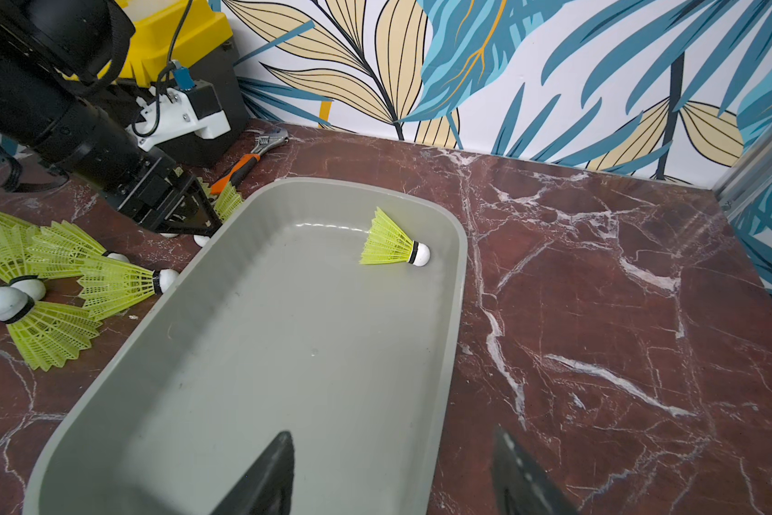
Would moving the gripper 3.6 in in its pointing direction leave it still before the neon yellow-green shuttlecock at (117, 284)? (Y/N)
Y
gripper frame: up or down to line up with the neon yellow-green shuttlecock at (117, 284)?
It's down in the gripper's frame.
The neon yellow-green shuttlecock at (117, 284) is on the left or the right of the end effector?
Should be left.
